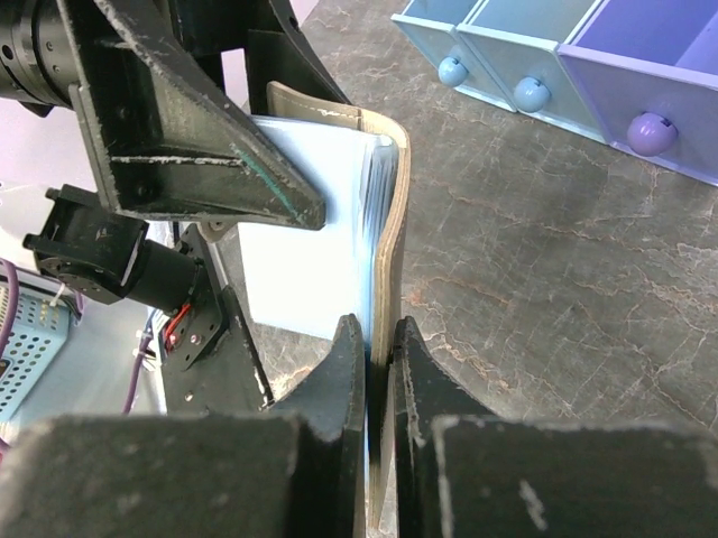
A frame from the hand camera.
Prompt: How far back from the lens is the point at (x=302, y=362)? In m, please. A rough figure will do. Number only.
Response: 0.36

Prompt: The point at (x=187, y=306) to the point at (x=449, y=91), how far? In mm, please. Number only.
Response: 328

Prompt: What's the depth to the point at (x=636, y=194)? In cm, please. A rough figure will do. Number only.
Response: 23

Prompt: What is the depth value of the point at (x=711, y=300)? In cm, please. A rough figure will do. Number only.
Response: 19

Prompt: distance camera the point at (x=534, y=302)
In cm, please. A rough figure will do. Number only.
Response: 25

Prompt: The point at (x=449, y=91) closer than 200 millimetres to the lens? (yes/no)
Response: No

